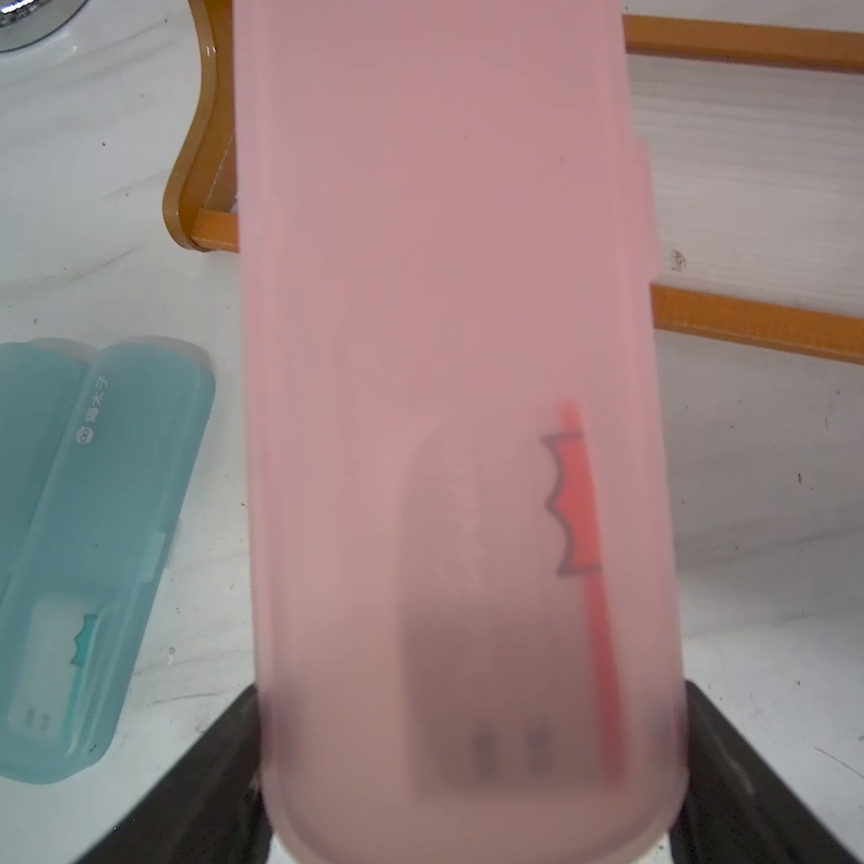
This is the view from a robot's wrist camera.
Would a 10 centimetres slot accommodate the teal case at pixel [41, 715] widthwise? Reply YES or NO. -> YES
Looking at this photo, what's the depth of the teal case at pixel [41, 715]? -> 24.4 centimetres
